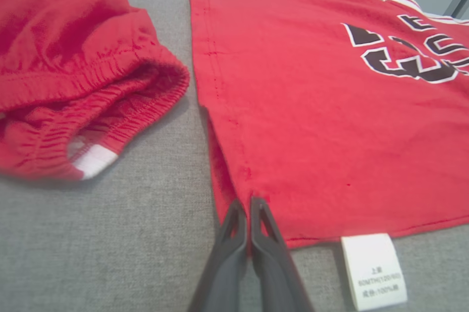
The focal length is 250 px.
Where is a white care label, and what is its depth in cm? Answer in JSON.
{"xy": [374, 270], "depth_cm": 10.9}
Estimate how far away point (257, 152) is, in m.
0.137
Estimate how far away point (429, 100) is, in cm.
18.7
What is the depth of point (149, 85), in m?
0.141
